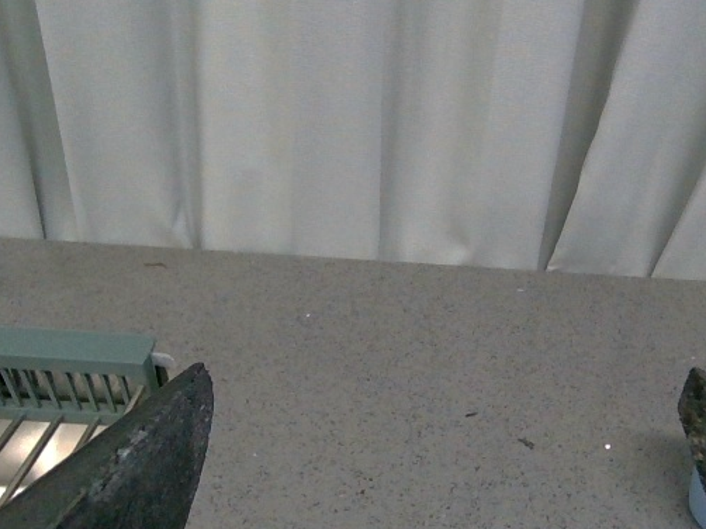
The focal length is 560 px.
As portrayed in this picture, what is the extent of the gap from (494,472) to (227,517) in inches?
7.61

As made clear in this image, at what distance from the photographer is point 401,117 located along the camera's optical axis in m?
0.598

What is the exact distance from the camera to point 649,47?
51.6 centimetres

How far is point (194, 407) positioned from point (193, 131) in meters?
0.588

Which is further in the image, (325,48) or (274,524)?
(325,48)

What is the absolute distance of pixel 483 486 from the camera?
397 millimetres

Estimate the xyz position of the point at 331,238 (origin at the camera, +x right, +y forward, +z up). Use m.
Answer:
(-0.025, 0.674, 0.031)

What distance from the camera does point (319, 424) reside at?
0.449 meters

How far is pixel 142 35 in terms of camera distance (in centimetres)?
58.2

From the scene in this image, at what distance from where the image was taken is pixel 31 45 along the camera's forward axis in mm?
612

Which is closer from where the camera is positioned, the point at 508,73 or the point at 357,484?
the point at 357,484

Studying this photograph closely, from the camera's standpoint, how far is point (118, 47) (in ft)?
1.915

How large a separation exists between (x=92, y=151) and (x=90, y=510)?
0.650m

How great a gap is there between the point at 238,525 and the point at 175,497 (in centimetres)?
32.0

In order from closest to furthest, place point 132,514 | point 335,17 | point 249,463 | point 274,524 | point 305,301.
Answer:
point 132,514 < point 274,524 < point 249,463 < point 335,17 < point 305,301

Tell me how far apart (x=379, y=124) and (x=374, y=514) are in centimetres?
38.4

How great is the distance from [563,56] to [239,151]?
13.82 inches

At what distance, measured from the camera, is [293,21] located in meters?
0.551

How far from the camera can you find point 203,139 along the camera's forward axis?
633mm

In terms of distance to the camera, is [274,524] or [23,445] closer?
[274,524]

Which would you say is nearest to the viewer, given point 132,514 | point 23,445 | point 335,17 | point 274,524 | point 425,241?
point 132,514

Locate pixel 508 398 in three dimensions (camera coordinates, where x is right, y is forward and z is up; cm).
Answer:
(13.4, 47.3, -11.6)

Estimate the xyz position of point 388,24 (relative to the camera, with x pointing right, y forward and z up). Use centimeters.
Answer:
(3.5, 54.7, 23.2)
